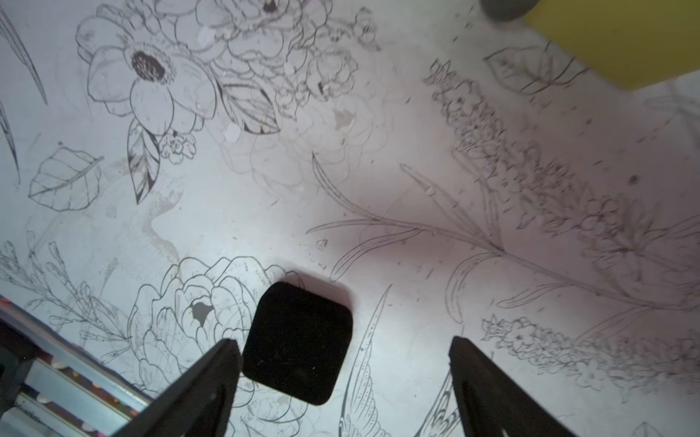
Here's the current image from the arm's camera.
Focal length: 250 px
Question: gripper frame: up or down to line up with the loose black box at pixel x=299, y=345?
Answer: down

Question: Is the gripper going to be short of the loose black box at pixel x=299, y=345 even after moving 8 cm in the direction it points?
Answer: no

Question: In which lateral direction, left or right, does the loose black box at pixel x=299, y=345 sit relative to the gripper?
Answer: left

